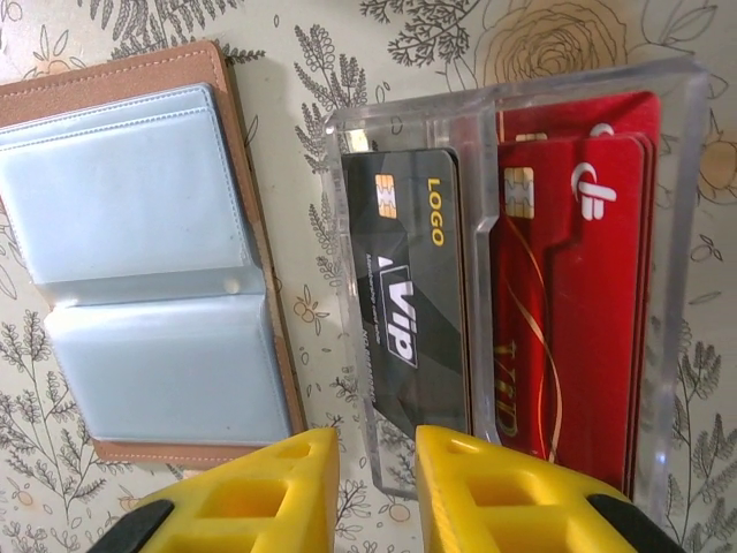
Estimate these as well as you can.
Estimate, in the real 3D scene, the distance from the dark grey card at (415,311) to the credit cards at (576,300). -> 40 millimeters
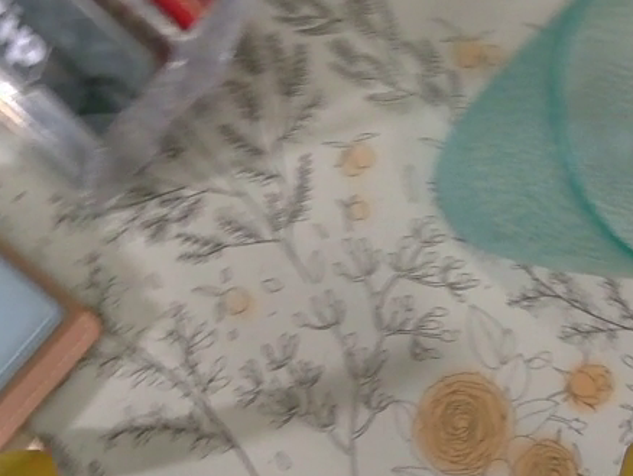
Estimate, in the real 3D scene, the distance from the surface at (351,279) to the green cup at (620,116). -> 103 millimeters
